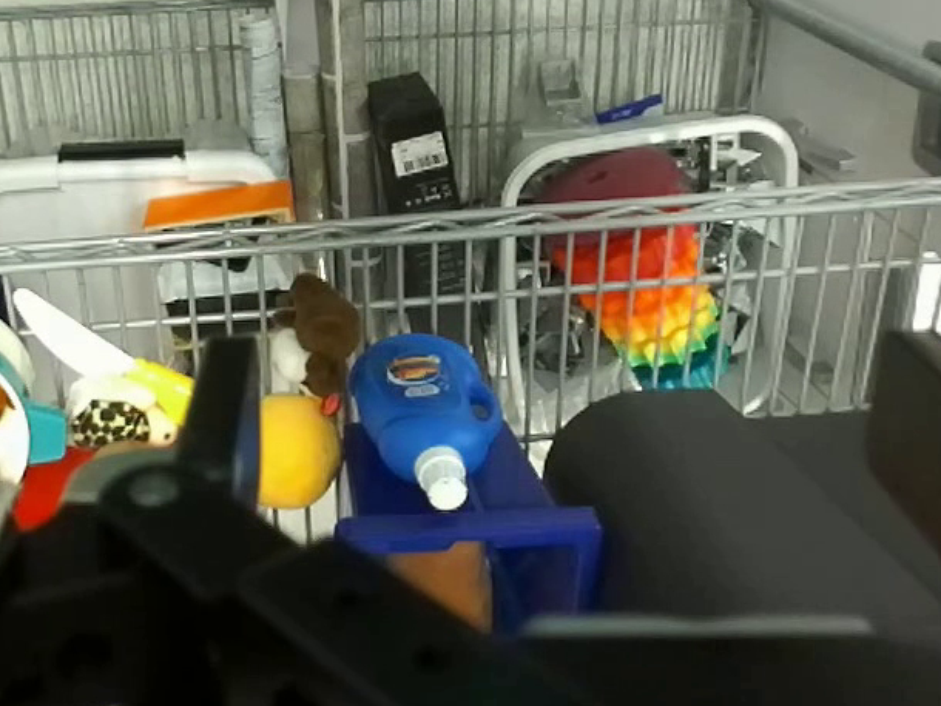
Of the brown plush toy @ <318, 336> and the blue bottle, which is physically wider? blue bottle
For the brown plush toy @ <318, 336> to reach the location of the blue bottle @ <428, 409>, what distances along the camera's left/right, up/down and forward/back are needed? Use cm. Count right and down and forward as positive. [+5.9, +3.6, -2.5]
